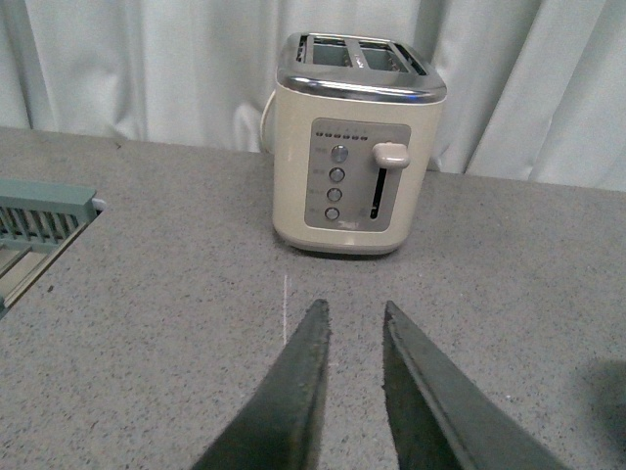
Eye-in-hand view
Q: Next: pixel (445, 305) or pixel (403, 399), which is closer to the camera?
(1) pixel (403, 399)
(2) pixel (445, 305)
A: (1) pixel (403, 399)
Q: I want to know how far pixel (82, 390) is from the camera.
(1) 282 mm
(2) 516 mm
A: (1) 282 mm
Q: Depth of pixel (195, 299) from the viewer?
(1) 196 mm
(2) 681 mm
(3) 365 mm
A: (3) 365 mm
